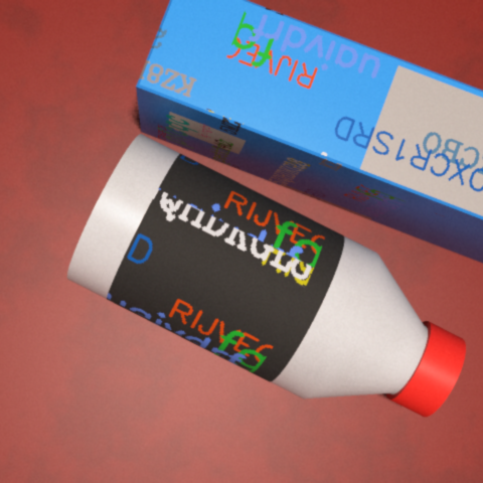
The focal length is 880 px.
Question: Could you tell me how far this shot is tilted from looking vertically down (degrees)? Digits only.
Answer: 7

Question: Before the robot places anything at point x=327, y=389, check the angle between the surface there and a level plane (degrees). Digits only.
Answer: 63

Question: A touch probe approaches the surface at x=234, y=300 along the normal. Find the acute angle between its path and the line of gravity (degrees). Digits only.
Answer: 21

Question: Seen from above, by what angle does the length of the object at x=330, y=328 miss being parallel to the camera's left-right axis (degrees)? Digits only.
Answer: 27

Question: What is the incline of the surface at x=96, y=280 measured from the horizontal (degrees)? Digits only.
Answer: 59

